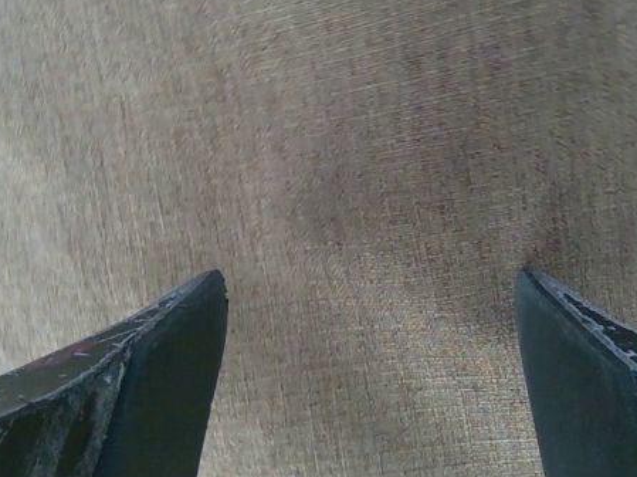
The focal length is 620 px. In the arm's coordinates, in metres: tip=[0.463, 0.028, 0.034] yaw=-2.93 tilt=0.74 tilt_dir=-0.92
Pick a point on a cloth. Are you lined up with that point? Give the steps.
Cloth: pixel (335, 74)
Going straight down, the gripper lands at: (391, 266)
Offset right in the image ≈ -0.015 m
Offset up in the image ≈ 0.050 m
Image right, in the arm's axes = (cos(yaw), sin(yaw)) = (cos(-2.93), sin(-2.93)) = (-0.978, -0.210)
Image up, in the arm's axes = (-sin(yaw), cos(yaw)) = (0.210, -0.978)
Move = offset right × image right + offset up × image up = -0.015 × (-0.978, -0.210) + 0.050 × (0.210, -0.978) = (0.025, -0.046) m
Goal = tip + move = (0.463, 0.028) + (0.025, -0.046) = (0.488, -0.018) m
Length of the move = √(0.025² + (-0.046)²) = 0.052 m
Lined up (within 0.02 m)? 0.052 ≥ 0.02, so no
